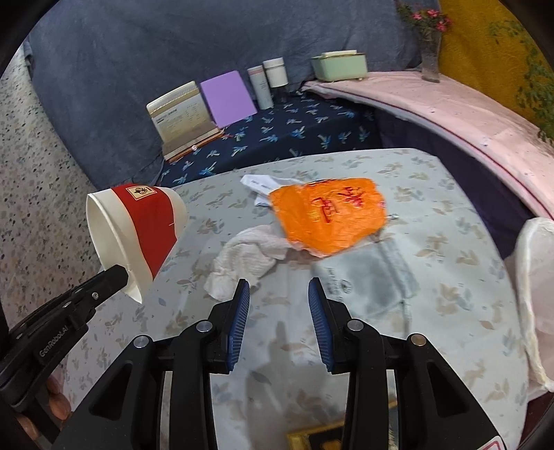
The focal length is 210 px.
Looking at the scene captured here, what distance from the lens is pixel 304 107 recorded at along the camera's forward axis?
2.243ft

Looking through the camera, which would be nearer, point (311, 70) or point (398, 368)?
point (398, 368)

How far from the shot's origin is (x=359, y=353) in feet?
0.202

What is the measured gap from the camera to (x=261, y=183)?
30.1 cm

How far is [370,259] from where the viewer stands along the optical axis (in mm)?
203

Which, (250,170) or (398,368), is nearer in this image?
(398,368)

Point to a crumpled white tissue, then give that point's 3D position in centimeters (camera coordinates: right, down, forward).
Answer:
(242, 260), at (-3.6, 2.7, 21.2)

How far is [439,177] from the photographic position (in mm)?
259

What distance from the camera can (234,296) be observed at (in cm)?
10.3

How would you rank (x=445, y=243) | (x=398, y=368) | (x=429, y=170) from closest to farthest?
(x=398, y=368) → (x=445, y=243) → (x=429, y=170)

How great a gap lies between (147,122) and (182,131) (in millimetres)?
155

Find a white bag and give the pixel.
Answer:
(533, 294)

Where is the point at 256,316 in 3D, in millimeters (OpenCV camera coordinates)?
(-22, 83, 200)

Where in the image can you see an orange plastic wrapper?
[329, 215]

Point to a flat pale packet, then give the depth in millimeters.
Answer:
(367, 277), 193 millimeters

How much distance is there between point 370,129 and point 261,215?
0.563m

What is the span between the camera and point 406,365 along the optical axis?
0.191 ft

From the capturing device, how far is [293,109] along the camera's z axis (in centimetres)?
68.9

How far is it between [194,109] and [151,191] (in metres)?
0.721

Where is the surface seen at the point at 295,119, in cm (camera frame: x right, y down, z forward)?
(5.4, -35.8, 61.0)

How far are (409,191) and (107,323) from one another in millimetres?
491
